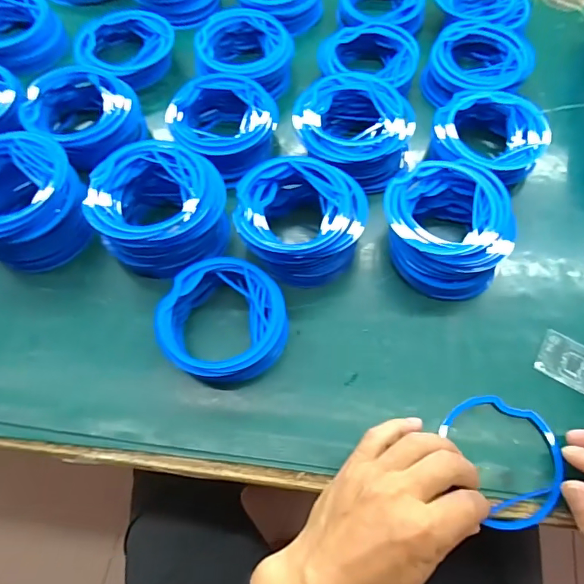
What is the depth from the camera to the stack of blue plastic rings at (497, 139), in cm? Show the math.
Edges: (435, 114), (543, 153)
Actual size across the view ≈ 11.5 cm
Size in pixels = √((543 - 435)² + (153 - 114)²) = 115 px
Focal length ≈ 460 px
Depth = focal length · actual size / size in pixels = 460 · 11.5 / 115 = 46.0 cm
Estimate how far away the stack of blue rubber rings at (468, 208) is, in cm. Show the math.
Edges: (447, 160), (447, 300)
Actual size across the view ≈ 12.5 cm
Size in pixels = 300 - 160 = 140 px
Depth = focal length · actual size / size in pixels = 460 · 12.5 / 140 = 41.1 cm
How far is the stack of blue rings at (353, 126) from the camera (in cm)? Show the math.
Edges: (301, 94), (405, 163)
Actual size across the view ≈ 12.5 cm
Size in pixels = √((405 - 301)² + (163 - 94)²) = 125 px
Depth = focal length · actual size / size in pixels = 460 · 12.5 / 125 = 46.0 cm
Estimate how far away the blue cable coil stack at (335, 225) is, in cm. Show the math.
Edges: (232, 220), (367, 220)
Actual size across the view ≈ 12.2 cm
Size in pixels = 367 - 232 = 135 px
Depth = focal length · actual size / size in pixels = 460 · 12.2 / 135 = 41.6 cm
